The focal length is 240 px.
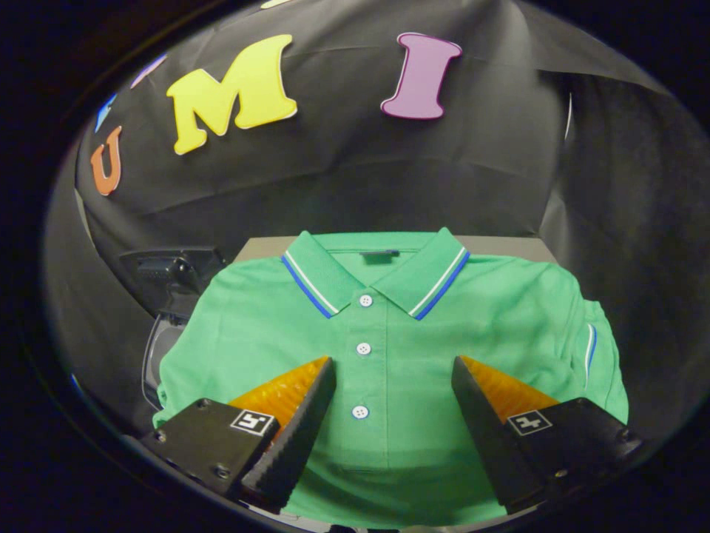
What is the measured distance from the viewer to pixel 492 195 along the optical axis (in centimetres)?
50.3

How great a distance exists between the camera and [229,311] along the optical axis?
0.188 metres

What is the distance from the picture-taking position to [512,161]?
1.381 ft

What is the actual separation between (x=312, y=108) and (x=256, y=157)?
0.194 metres

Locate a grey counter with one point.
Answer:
(502,246)

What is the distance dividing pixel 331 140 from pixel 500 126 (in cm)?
39.5

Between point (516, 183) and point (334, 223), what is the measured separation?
509 millimetres

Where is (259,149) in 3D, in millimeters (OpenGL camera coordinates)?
(-251, 325, -488)

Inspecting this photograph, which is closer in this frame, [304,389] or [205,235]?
[304,389]

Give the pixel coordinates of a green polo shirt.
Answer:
(391, 333)

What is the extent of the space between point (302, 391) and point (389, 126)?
1.875 feet

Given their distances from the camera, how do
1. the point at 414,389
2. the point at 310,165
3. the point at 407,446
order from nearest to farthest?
the point at 407,446 → the point at 414,389 → the point at 310,165

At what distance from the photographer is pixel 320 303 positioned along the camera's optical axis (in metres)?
0.178

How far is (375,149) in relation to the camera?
0.504 m

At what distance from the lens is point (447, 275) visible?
6.95 inches

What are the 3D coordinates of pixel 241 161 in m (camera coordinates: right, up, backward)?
(-0.308, 0.303, -0.506)

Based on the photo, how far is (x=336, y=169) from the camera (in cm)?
54.8

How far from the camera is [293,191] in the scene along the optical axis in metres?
0.591

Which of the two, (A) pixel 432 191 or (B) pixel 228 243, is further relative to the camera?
(B) pixel 228 243
